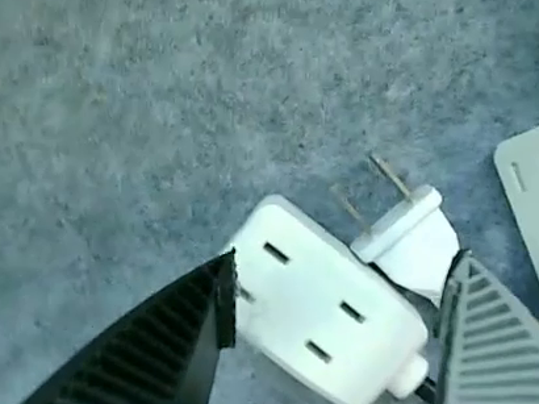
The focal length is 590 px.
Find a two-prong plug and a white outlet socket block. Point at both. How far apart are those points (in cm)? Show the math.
Two-prong plug: pixel (402, 227), depth ~ 13.9 cm
White outlet socket block: pixel (325, 316), depth ~ 13.7 cm
Difference in the image plane ~ 2.7 cm
Depth difference = 13.9 - 13.7 = 0.2 cm
Distance = sqrt(difference in the image plane**2 + depth difference**2) = sqrt(2.7**2 + 0.2**2) = 2.7 cm
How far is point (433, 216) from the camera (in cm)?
14.0
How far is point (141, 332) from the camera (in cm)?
10.5
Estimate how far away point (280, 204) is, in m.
0.14
